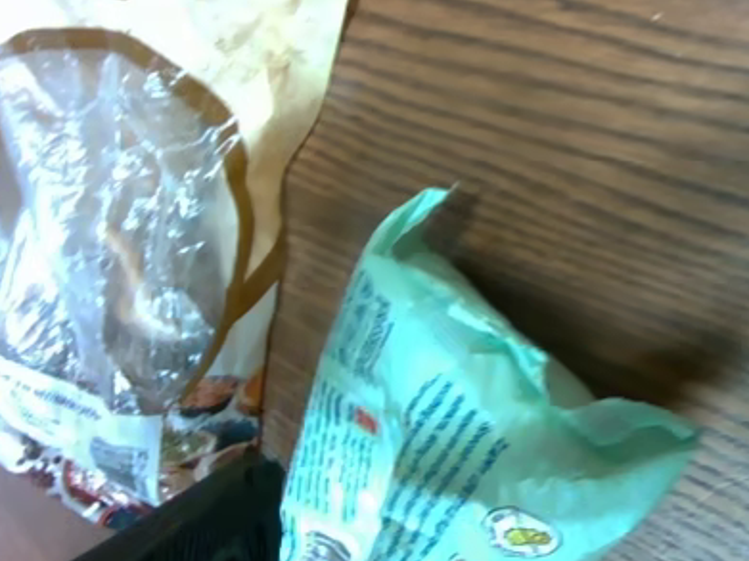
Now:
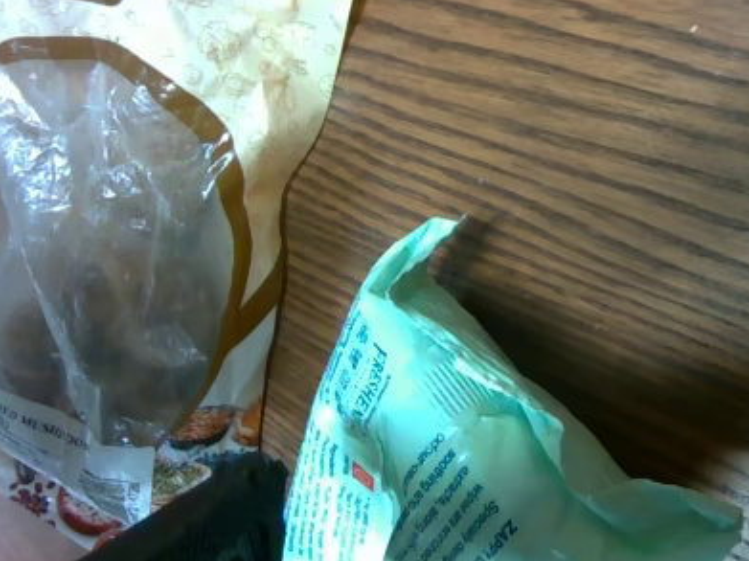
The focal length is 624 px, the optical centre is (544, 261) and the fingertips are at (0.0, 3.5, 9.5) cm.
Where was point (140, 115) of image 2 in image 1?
[151, 101]
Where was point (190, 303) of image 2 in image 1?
[197, 276]
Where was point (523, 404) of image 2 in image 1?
[510, 343]
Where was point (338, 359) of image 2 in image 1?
[343, 315]
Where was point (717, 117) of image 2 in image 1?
[678, 93]
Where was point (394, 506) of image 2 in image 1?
[396, 441]
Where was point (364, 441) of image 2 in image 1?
[368, 385]
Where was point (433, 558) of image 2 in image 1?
[433, 479]
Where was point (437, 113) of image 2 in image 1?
[428, 97]
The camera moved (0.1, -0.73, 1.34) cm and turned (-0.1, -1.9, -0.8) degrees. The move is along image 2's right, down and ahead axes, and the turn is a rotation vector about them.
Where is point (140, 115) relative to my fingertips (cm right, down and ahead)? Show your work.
In image 1: (151, 101)
Lens distortion: small
Without the rotation = (151, 101) rotated by (0.1, 1.9, 0.8) degrees = (181, 98)
Shift in x = 181 - 140 = 41 px
Pixels from centre = 181 - 544 = -363 px
Depth = (focal length * move right - pixels from centre * move ahead) / shift = (624 * 0.1 - (-363) * 1.34) / 41 = (62.4 - (-486.42)) / 41 = 548.82 / 41 = 13.4 cm
Right of the camera = (x - centre x) * depth / focal length = (140 - 544) * 13.4 / 624 = -8.7 cm
Down from the camera = (y - centre y) * depth / focal length = (115 - 261) * 13.4 / 624 = -3.1 cm
Offset = (right, down, depth) - fingertips = (-8.7, -3.1, 13.4) - (0.0, 3.5, 9.5) = (-8.7, -6.6, 3.9) cm
Between the fingers? no
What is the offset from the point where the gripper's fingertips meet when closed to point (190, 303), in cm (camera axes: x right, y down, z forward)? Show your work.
In image 1: (197, 276)
Lens distortion: small
Without the rotation = (197, 276) rotated by (0.1, 1.9, 0.8) degrees = (223, 270)
Shift in x = 223 - 190 = 33 px
Pixels from centre = 223 - 544 = -321 px
Depth = (focal length * move right - pixels from centre * move ahead) / shift = (624 * 0.1 - (-321) * 1.34) / 33 = (62.4 - (-430.14)) / 33 = 492.54 / 33 = 14.9 cm
Right of the camera = (x - centre x) * depth / focal length = (190 - 544) * 14.9 / 624 = -8.5 cm
Down from the camera = (y - centre y) * depth / focal length = (303 - 261) * 14.9 / 624 = 1.0 cm
Offset = (right, down, depth) - fingertips = (-8.5, 1.0, 14.9) - (0.0, 3.5, 9.5) = (-8.5, -2.5, 5.4) cm
Between the fingers? no
